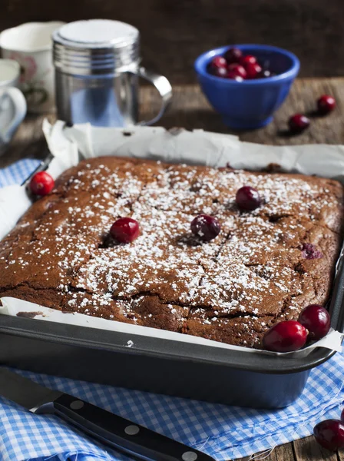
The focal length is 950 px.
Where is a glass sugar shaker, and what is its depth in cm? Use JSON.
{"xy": [101, 73], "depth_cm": 74.0}
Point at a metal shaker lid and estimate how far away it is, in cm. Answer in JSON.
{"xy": [96, 47], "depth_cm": 72.9}
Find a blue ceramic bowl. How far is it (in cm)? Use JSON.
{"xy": [249, 92], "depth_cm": 75.1}
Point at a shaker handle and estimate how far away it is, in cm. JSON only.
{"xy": [160, 88], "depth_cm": 75.0}
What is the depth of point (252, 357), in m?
0.514
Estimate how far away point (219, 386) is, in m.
0.529
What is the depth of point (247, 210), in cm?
62.1
